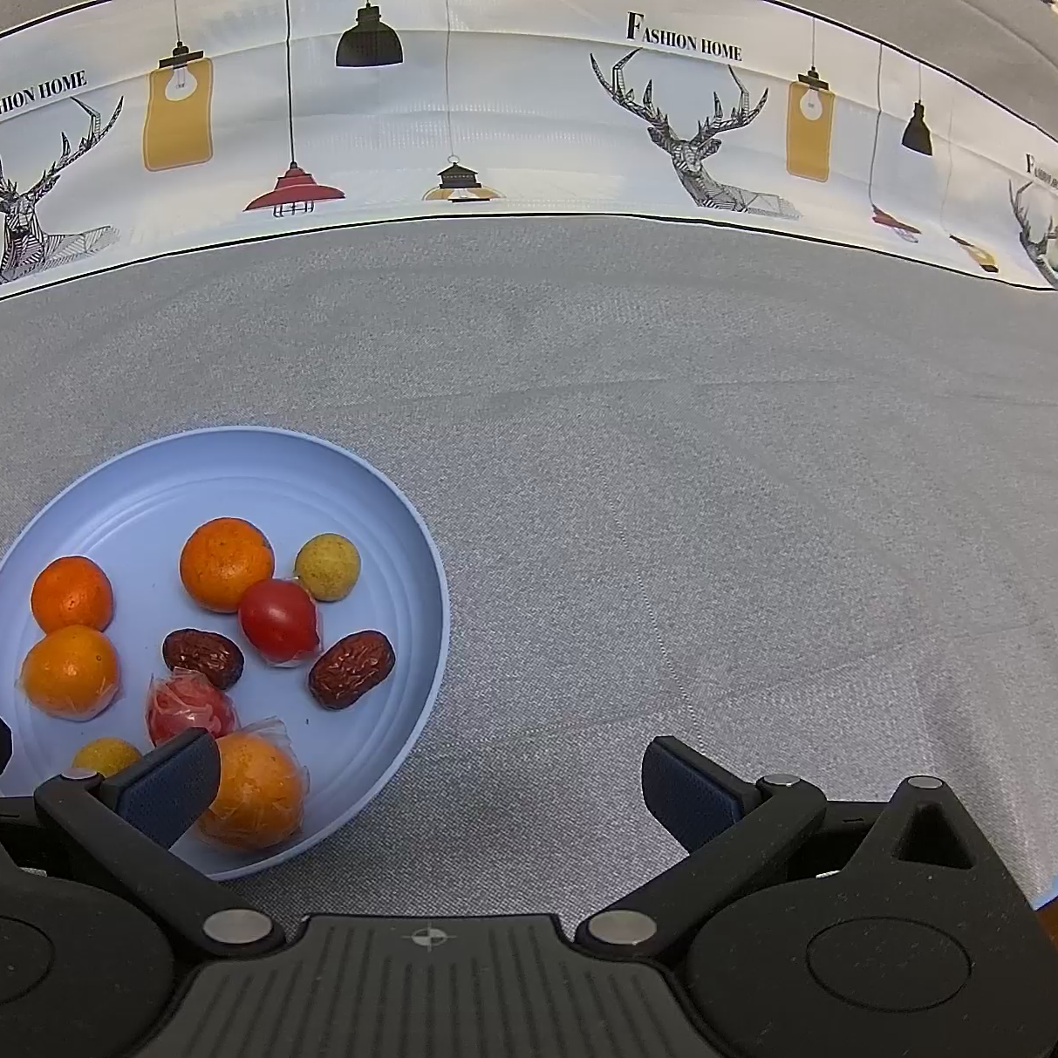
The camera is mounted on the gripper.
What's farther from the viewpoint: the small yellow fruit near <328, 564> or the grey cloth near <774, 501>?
The grey cloth is deeper.

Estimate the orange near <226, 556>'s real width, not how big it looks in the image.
Probably around 1.4 inches.

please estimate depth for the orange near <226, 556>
Looks like 9.4 inches.

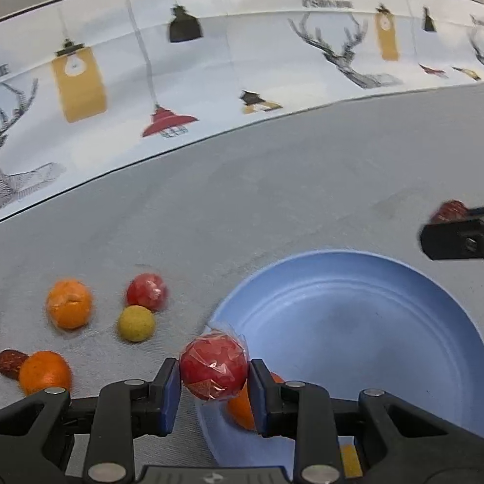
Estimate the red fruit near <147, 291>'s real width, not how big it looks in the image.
Probably around 1.2 inches.

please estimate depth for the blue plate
Looks like 9.8 inches.

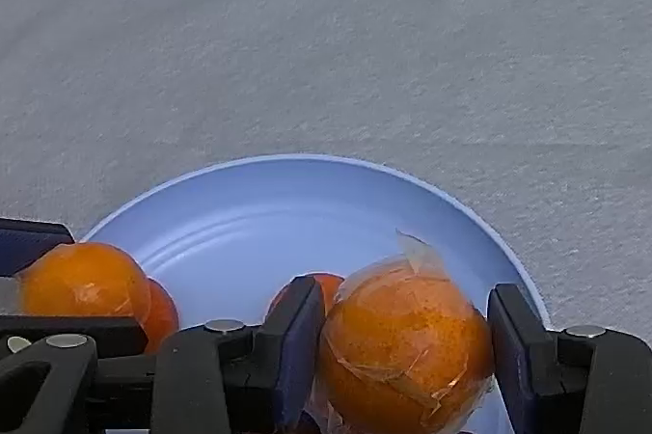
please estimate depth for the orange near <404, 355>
Looks like 4.7 inches.

